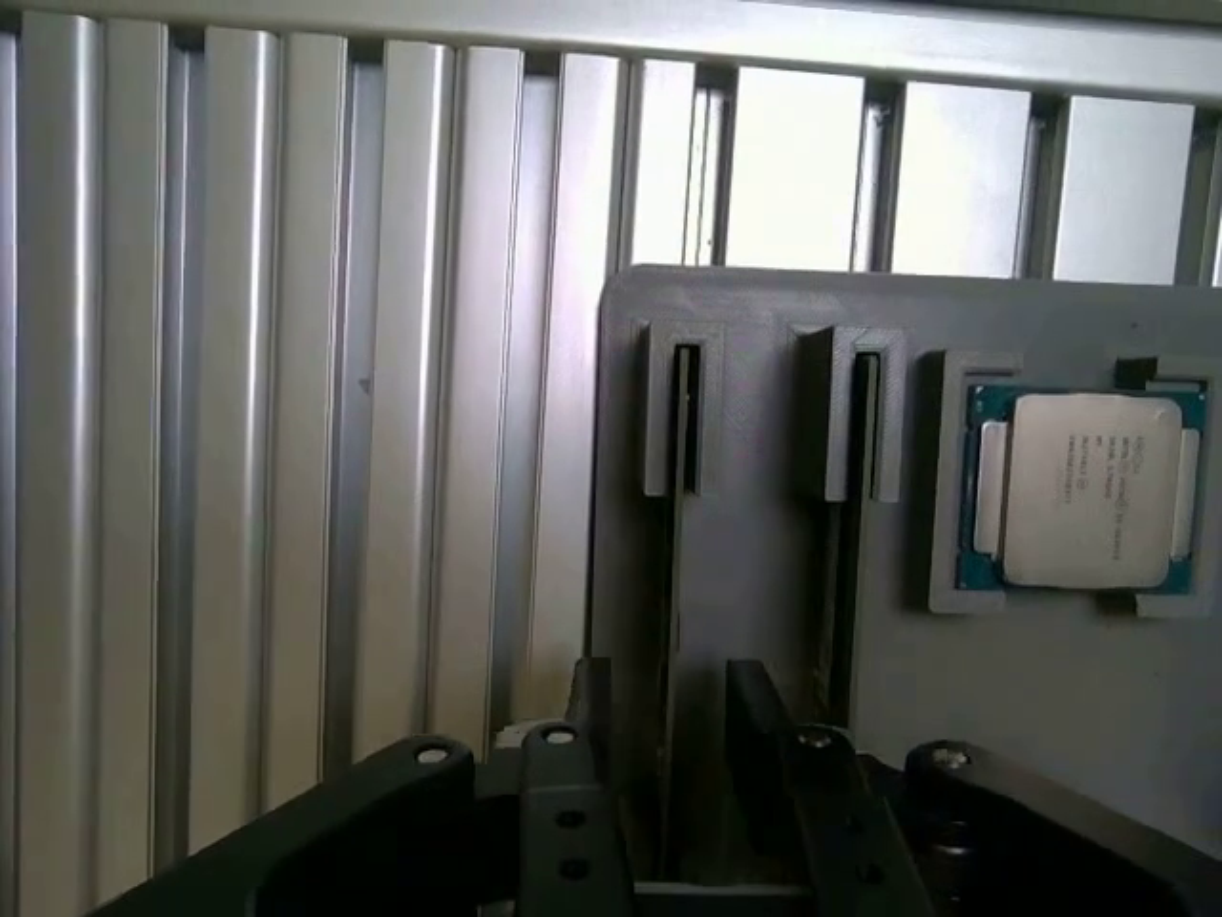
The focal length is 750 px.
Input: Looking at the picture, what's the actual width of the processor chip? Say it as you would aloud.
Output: Thirty-eight millimetres.
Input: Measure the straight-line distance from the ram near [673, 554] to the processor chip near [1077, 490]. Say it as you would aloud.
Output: Eighty-eight millimetres.
